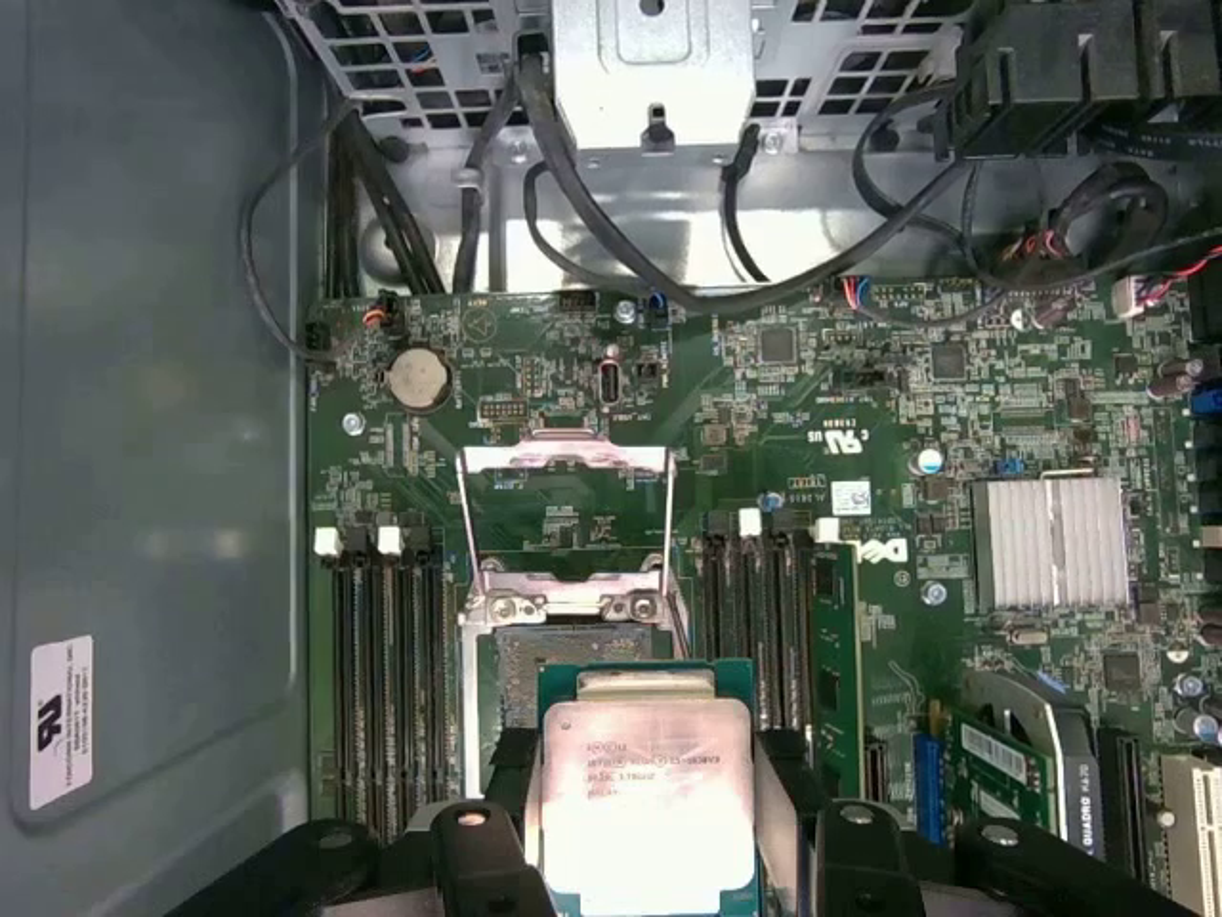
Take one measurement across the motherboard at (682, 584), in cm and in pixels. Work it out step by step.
Actual size ≈ 30.0 cm
Opposite edges: (310, 582), (1206, 588)
Size in pixels = √((1206 − 310)² + (588 − 582)²) = 896 px
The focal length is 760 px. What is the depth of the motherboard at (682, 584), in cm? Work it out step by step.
Distance = focal length × actual size / size in pixels = 760 × 30.0 / 896 = 25.4 cm
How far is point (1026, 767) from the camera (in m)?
0.188
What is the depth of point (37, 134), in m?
0.139
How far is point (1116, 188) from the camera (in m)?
0.242
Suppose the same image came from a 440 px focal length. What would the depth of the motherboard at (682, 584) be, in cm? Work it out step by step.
Distance = focal length × actual size / size in pixels = 440 × 30.0 / 896 = 14.7 cm
